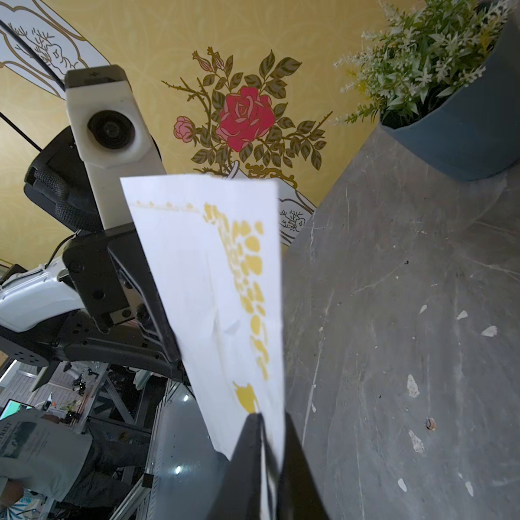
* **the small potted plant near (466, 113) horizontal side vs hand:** Right
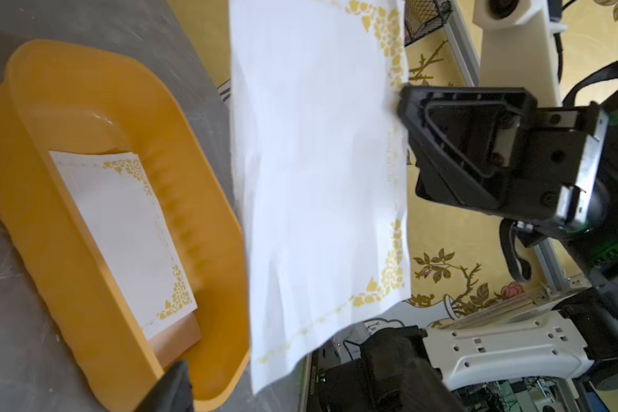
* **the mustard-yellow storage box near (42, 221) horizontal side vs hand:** Left
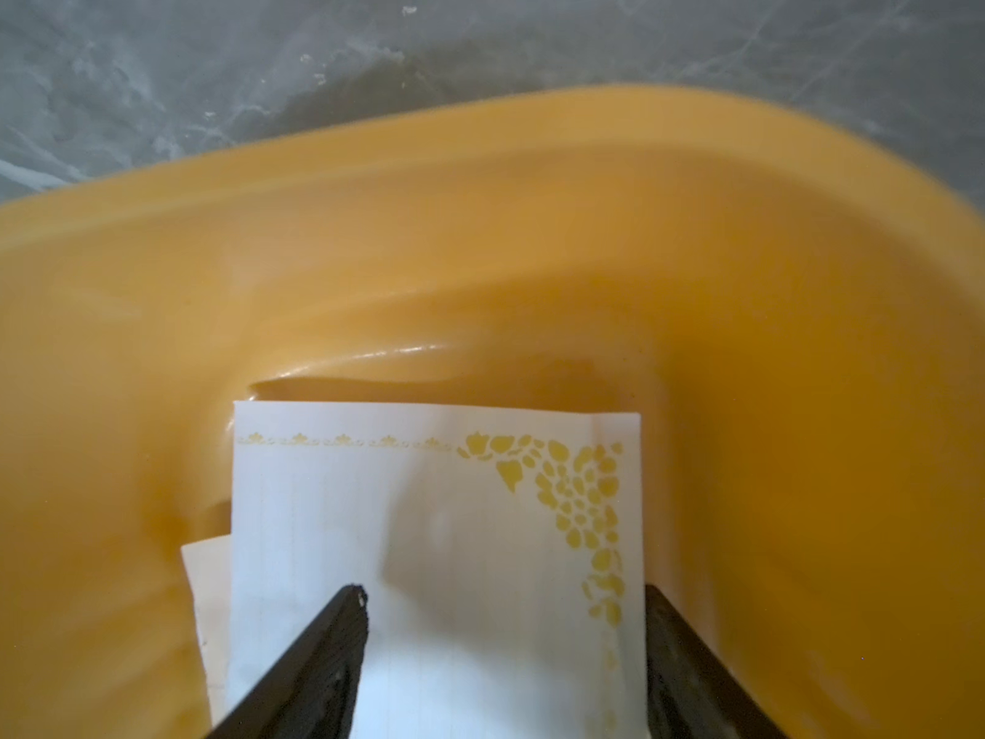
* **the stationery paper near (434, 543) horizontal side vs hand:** Left
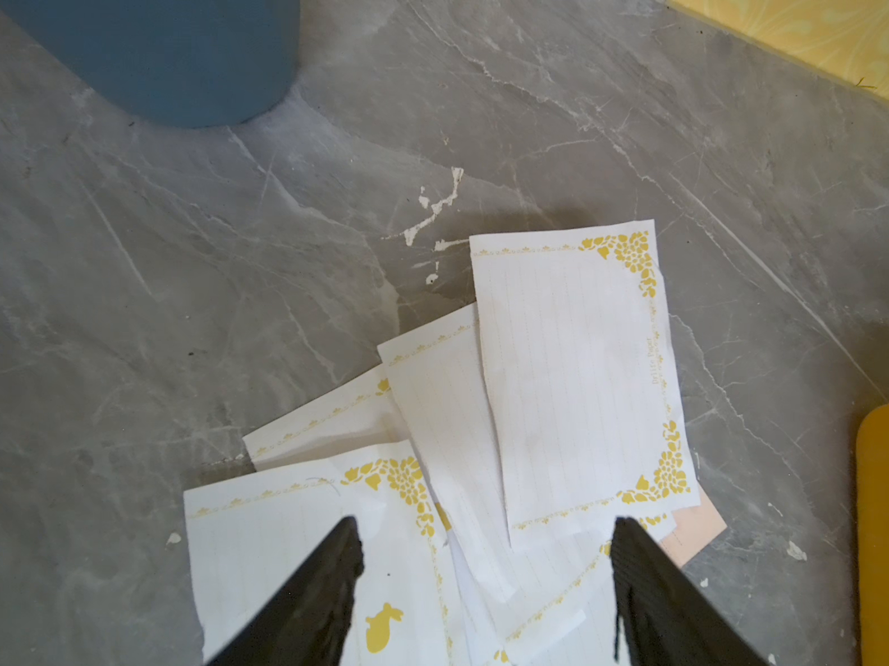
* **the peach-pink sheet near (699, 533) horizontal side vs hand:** Right
